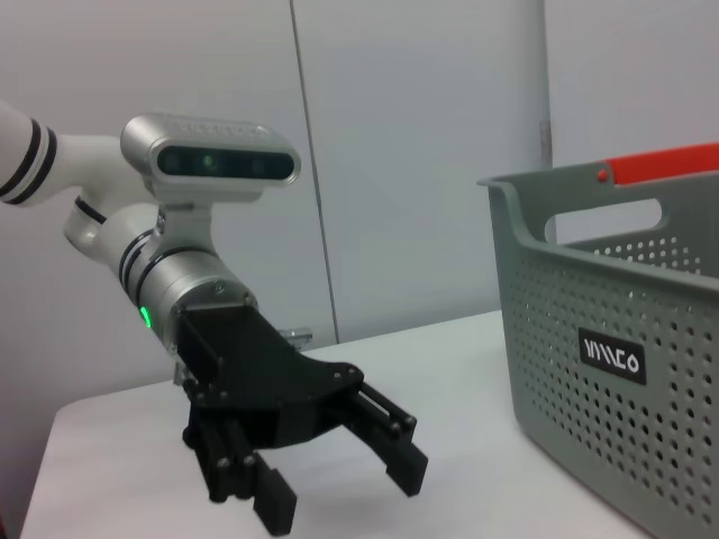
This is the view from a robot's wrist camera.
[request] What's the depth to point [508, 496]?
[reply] 17.5 inches
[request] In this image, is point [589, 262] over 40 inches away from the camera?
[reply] no
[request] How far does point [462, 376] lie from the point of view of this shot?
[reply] 26.2 inches
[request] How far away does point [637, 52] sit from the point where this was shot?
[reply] 27.1 inches
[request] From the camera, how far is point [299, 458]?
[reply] 21.1 inches
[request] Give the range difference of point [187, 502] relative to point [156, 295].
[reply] 2.7 inches
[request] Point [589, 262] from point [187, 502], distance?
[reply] 12.7 inches
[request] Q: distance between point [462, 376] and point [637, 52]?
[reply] 14.5 inches
